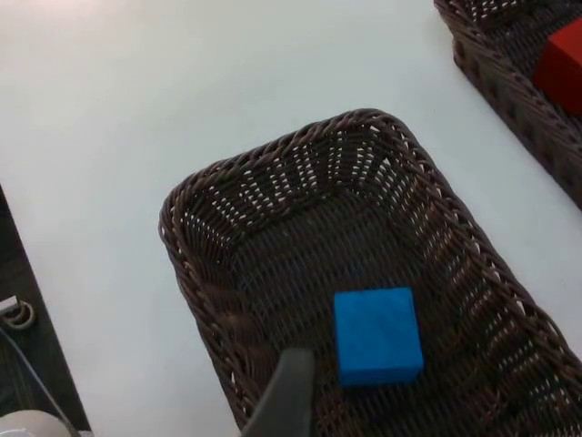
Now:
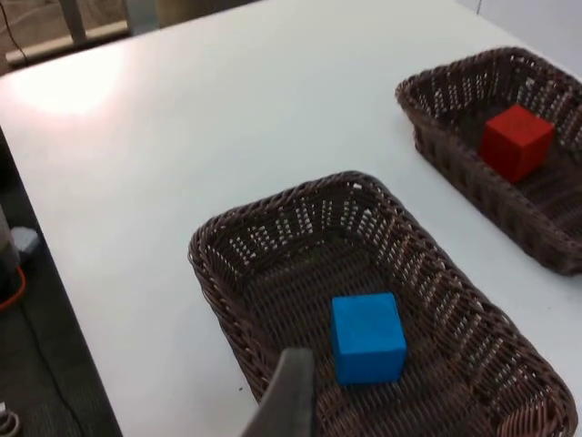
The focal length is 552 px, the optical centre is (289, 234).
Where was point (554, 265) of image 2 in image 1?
out of view
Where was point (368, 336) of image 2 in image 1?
[376, 346]
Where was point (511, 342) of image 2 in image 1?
[554, 359]
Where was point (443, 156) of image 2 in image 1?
[488, 79]
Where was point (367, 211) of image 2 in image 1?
[386, 161]
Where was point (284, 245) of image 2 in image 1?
[281, 202]
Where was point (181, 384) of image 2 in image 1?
[158, 376]
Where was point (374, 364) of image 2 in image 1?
[382, 375]
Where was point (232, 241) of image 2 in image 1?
[216, 203]
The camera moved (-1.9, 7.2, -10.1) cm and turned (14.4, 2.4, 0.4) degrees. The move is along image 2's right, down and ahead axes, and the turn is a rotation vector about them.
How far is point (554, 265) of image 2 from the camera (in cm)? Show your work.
Match in image 1: out of view, so can't triangulate
Depth by eye ≈ 51.2 cm
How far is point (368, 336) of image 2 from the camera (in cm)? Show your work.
Match in image 1: (376, 346)
Lens distortion: small
Corrected for the turn = (376, 346) rotated by (-14.4, -2.4, -0.4) degrees = (360, 500)
Shift in y = 500 − 336 = 164 px
Pixels from centre = 500 − 234 = 266 px
Depth = (focal length × move down − pixels from centre × move ahead) ÷ shift = (552 × 7.2 − 266 × (-10.1)) ÷ 164 = (3974.4 − (-2686.6)) ÷ 164 = 6661 ÷ 164 = 40.6 cm
